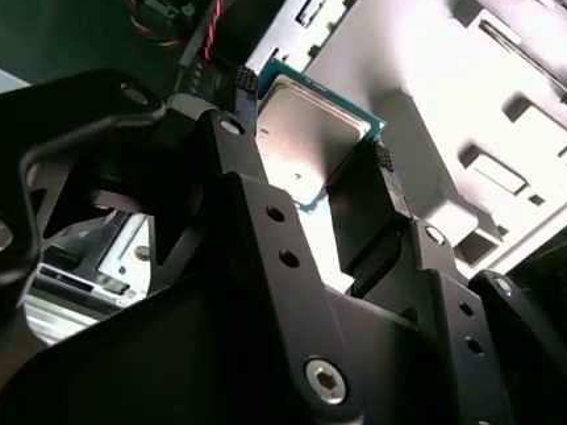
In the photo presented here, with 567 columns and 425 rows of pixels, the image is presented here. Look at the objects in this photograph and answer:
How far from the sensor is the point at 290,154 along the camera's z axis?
0.507 feet

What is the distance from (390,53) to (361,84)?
0.029 metres

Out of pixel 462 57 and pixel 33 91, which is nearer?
pixel 33 91

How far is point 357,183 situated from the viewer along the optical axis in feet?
0.498

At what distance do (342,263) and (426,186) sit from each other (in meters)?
0.156

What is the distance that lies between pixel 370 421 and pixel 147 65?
24.3 cm

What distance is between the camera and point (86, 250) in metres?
0.247

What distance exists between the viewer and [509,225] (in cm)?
46.5

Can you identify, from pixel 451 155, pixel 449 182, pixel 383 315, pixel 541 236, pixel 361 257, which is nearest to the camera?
pixel 383 315

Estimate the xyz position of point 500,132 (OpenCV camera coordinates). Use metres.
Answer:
(0.163, -0.060, 0.399)

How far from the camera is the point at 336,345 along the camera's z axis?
0.241 ft

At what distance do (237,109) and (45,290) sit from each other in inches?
7.11

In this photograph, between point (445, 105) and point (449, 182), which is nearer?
point (449, 182)

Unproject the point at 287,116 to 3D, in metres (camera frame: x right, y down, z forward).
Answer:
(0.001, -0.027, 0.146)

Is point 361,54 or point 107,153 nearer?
point 107,153

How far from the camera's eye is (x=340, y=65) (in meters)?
0.363

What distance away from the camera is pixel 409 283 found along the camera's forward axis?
0.368 feet

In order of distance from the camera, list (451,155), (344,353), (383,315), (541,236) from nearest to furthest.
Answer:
1. (344,353)
2. (383,315)
3. (451,155)
4. (541,236)

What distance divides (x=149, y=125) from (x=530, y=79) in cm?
34.4

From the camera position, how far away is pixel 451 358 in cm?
8.6

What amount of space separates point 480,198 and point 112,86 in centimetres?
38.5

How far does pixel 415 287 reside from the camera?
4.31 inches

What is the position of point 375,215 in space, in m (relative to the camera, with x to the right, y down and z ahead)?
(0.024, 0.001, 0.138)
